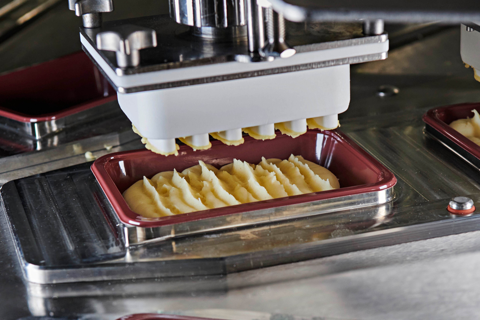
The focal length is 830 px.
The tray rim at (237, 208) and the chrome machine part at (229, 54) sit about 4 in from each other.
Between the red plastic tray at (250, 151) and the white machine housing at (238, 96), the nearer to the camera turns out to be the white machine housing.
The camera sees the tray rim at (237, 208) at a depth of 21 in.
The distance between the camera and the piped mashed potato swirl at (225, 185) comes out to 22 in.
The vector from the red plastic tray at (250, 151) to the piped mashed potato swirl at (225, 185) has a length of 2 in.
